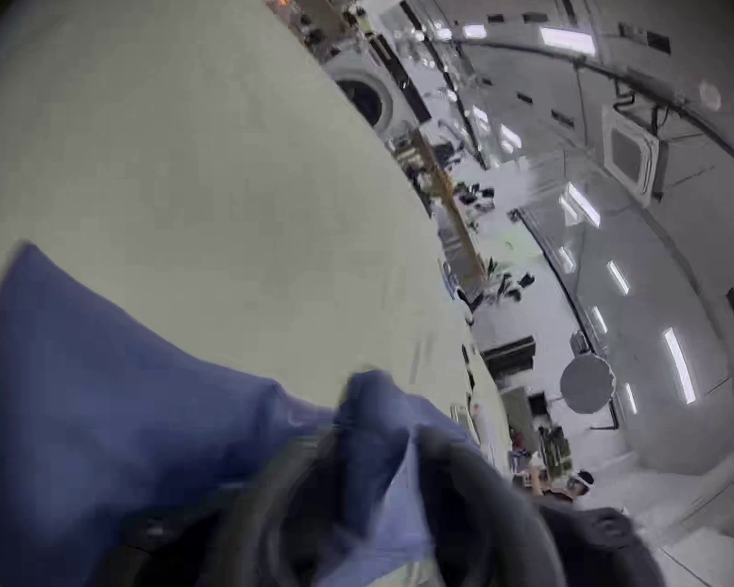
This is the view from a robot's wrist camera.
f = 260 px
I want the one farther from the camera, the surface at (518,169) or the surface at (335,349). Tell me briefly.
The surface at (518,169) is farther.
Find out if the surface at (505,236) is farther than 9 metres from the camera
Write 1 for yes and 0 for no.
0
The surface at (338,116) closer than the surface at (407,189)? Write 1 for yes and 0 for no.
1
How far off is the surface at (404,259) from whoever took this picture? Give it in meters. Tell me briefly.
Estimated at 0.518 metres.
